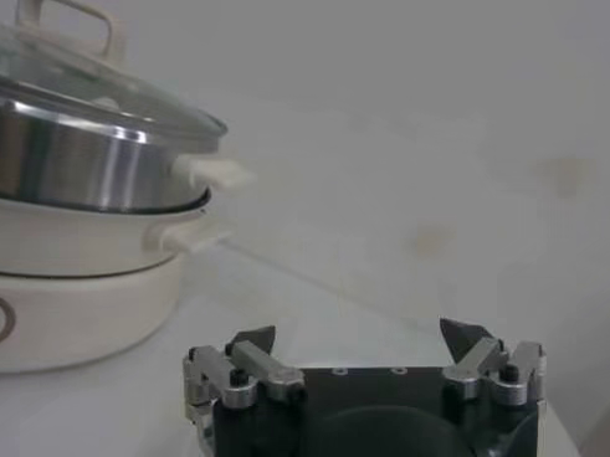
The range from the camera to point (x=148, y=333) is 0.41 m.
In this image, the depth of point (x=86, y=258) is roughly 0.32 m.
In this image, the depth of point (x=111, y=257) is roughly 0.33 m.
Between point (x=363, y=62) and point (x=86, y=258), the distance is 0.46 m.
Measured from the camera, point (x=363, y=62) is 0.60 m away.
